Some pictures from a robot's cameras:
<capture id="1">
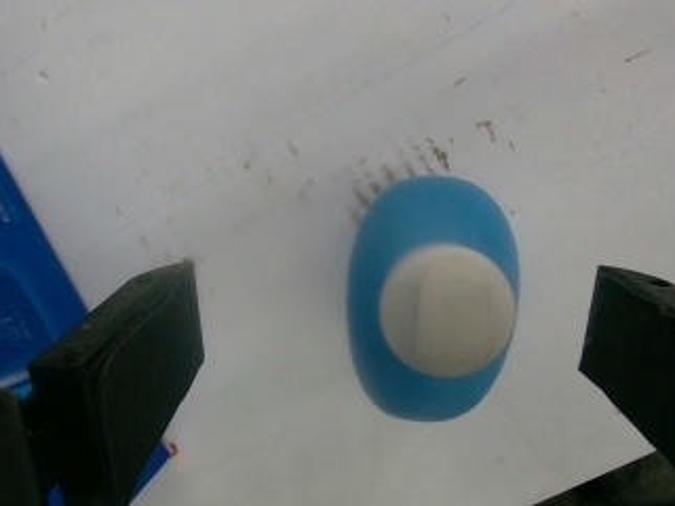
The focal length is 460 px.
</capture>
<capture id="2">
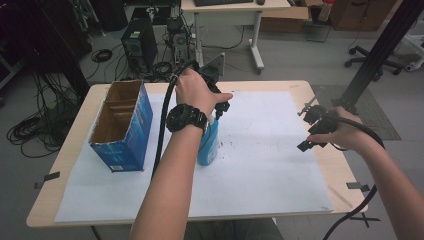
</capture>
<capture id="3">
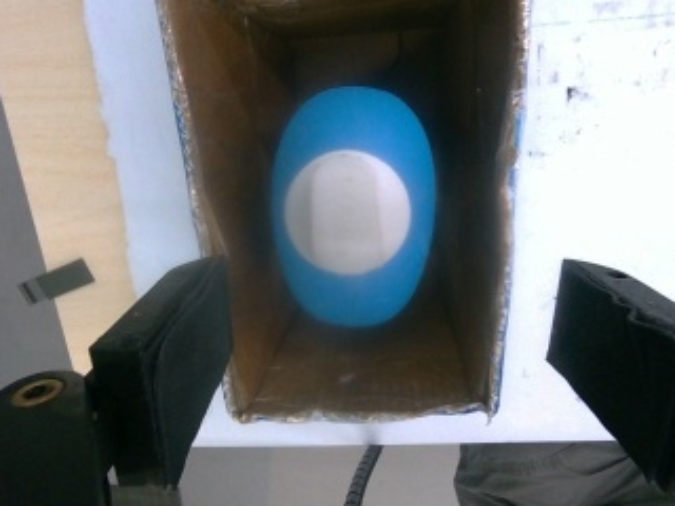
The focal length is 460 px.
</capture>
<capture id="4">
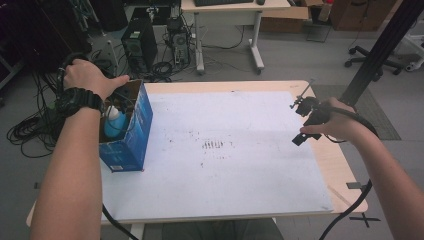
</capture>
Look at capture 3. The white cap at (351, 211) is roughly 3 cm across.
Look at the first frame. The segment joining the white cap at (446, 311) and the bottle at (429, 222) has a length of 3 cm.
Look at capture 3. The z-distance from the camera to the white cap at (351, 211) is 11 cm.
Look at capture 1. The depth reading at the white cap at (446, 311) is 10 cm.
